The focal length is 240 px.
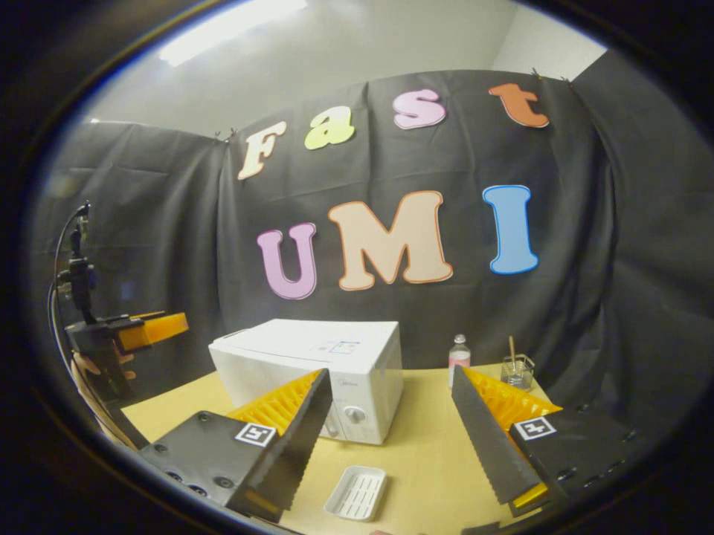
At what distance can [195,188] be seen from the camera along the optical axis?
0.963m

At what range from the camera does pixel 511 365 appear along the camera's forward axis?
490mm

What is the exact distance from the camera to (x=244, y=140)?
989mm

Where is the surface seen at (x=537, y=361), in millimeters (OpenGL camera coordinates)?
(594, -362, -565)

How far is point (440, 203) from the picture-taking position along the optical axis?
65.8 cm

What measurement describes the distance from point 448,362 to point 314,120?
3.878 ft

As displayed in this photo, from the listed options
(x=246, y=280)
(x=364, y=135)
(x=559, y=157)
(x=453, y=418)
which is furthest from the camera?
(x=246, y=280)

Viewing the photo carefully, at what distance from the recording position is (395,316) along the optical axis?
0.739 meters

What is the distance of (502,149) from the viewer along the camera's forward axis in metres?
0.560

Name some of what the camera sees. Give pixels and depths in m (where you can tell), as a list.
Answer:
- yellowish wooden table (424, 446): 0.344 m
- ribbed white rectangular plastic tray (355, 493)
- boxy white microwave oven (316, 355): 0.427 m

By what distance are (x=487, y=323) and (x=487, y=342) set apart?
0.076 meters

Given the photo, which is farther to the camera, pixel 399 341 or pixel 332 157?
pixel 332 157

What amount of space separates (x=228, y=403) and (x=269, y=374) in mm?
344

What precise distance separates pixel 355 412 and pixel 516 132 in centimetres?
98.0

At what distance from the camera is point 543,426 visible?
50mm

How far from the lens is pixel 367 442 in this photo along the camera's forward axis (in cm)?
35.8

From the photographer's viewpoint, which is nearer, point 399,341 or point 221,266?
point 399,341

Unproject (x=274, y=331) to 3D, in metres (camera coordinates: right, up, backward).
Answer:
(-0.234, -0.196, -0.609)
